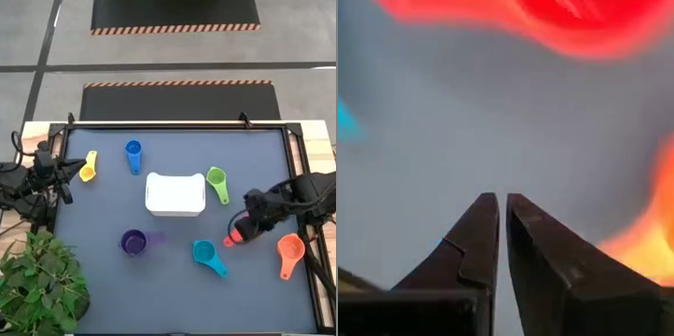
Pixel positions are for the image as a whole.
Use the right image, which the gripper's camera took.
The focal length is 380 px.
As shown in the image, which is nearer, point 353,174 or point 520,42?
point 520,42

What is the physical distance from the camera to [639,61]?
0.218 meters

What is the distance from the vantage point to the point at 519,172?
0.898 ft

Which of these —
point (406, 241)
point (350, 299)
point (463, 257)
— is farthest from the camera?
point (406, 241)

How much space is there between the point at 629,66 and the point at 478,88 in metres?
0.090

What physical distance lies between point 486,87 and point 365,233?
0.629 ft

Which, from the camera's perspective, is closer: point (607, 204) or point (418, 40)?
point (418, 40)

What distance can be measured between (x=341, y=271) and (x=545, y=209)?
0.774 feet

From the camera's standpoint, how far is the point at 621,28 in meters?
0.166

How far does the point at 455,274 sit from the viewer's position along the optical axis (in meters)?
0.063

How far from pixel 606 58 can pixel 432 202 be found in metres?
0.170

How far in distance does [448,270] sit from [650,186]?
0.728 ft

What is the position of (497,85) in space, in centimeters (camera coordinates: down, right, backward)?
(-5.2, -0.6, -23.9)

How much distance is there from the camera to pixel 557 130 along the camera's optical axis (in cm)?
25.0

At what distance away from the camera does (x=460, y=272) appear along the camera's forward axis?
0.064 metres

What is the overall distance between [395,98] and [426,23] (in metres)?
0.058

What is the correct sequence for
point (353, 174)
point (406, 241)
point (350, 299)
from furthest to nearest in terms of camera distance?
point (406, 241) → point (353, 174) → point (350, 299)

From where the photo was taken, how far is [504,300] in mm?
358

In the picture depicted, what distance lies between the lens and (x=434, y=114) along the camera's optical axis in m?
0.258

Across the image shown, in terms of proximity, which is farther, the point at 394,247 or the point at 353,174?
the point at 394,247

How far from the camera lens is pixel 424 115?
26.1 centimetres

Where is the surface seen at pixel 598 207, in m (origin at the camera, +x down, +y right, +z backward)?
(0.028, 0.065, -0.279)

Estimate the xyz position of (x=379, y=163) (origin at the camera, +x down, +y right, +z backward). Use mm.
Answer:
(-3, -101, -293)
